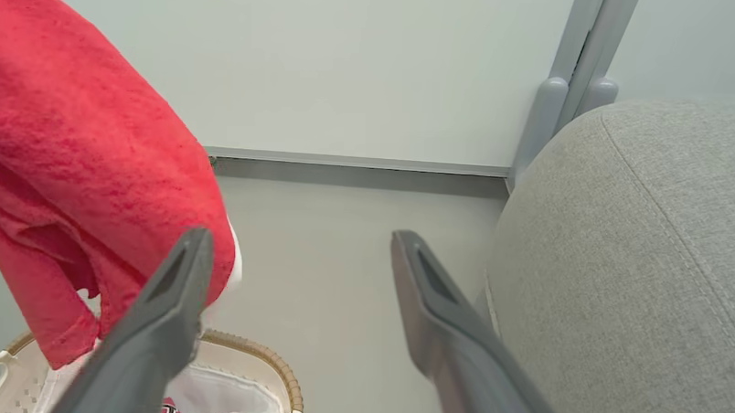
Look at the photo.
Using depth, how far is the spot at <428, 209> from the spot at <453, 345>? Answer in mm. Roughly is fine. roughly 718mm
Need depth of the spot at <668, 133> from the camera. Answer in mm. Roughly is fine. roughly 370mm
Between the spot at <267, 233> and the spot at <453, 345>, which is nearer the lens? the spot at <453, 345>
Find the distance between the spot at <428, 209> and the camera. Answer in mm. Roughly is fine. roughly 791mm
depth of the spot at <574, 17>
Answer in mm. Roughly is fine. roughly 626mm
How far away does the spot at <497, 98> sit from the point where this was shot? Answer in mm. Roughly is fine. roughly 694mm
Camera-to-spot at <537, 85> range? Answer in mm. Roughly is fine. roughly 682mm
